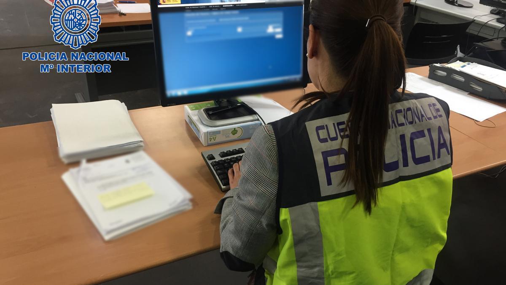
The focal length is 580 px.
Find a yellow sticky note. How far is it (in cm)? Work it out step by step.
Position in the image: (125, 195)
Edge pixels: (100, 202), (152, 189)
Size in pixels = sqrt((152 - 100)^2 + (202 - 189)^2) = 54 px
Actual size: about 12.1 cm
Depth = focal length * actual size / size in pixels = 580 * 12.1 / 54 = 130.0 cm
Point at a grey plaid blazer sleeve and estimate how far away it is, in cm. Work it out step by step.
Position in the image: (252, 202)
Edge pixels: (241, 259), (267, 125)
Size in pixels = sqrt((267 - 241)^2 + (259 - 125)^2) = 136 px
Actual size: about 27.9 cm
Depth = focal length * actual size / size in pixels = 580 * 27.9 / 136 = 119.0 cm
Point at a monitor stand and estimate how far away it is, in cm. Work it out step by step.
Position in the image: (227, 113)
Edge pixels: (198, 115), (256, 112)
Size in pixels = sqrt((256 - 198)^2 + (115 - 112)^2) = 58 px
Actual size: about 16.7 cm
Depth = focal length * actual size / size in pixels = 580 * 16.7 / 58 = 167.0 cm
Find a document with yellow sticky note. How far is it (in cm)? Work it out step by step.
Position in the image: (125, 193)
Edge pixels: (68, 187), (189, 199)
Size in pixels = sqrt((189 - 68)^2 + (199 - 187)^2) = 122 px
Actual size: about 27.8 cm
Depth = focal length * actual size / size in pixels = 580 * 27.8 / 122 = 132.2 cm
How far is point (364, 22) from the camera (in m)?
1.125
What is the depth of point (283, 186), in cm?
113.5
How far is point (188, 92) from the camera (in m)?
1.582
